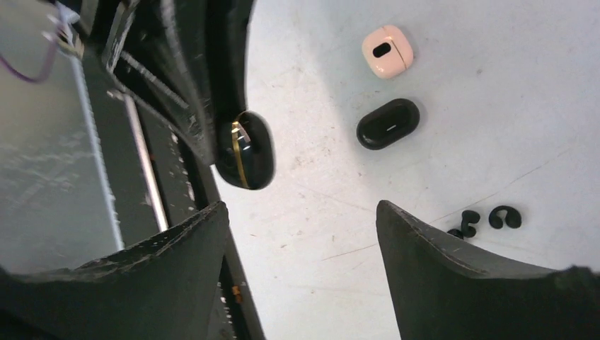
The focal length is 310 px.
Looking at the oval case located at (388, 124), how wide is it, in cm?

3.9 cm

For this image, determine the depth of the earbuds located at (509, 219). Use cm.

28.3 cm

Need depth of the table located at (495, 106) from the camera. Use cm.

30.4 cm

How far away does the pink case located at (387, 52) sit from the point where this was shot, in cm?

31.5 cm

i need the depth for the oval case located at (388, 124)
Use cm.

30.8 cm

